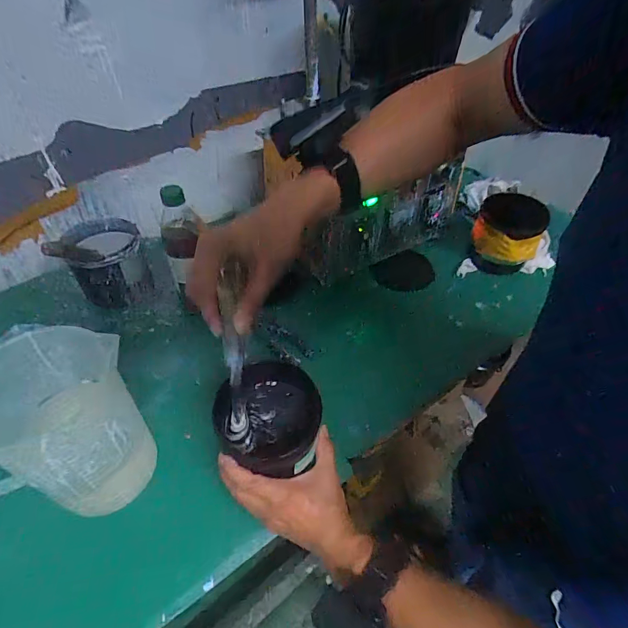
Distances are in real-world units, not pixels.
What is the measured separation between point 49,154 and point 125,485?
589 mm

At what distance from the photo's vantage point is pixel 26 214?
70.3cm

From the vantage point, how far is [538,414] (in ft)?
1.909

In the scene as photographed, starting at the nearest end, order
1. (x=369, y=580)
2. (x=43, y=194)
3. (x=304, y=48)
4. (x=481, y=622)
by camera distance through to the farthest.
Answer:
1. (x=481, y=622)
2. (x=369, y=580)
3. (x=43, y=194)
4. (x=304, y=48)

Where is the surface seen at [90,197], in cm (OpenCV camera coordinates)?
(-43.7, -22.8, 74.9)

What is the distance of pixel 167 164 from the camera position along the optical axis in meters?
0.806

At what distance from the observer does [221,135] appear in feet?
2.700

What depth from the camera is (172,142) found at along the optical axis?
78.4cm

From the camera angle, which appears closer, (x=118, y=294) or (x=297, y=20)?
(x=118, y=294)

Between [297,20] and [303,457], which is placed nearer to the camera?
[303,457]

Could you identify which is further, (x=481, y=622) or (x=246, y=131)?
(x=246, y=131)

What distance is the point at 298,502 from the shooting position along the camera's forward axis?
40.8 cm

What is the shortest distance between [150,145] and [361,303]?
52.3 centimetres

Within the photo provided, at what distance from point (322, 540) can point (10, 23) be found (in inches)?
32.93

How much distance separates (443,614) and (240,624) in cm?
77.0

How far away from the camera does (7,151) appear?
63.7 centimetres

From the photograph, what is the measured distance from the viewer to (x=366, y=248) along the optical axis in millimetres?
739

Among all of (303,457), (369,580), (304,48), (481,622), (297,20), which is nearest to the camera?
(481,622)

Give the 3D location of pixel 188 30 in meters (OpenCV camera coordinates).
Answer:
(-0.284, -0.641, 0.866)

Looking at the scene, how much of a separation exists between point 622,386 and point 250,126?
82.0 centimetres

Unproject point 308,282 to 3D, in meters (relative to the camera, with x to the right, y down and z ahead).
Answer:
(-0.011, -0.060, 0.735)

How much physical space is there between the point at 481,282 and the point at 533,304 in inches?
4.02

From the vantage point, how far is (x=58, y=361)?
1.364 ft
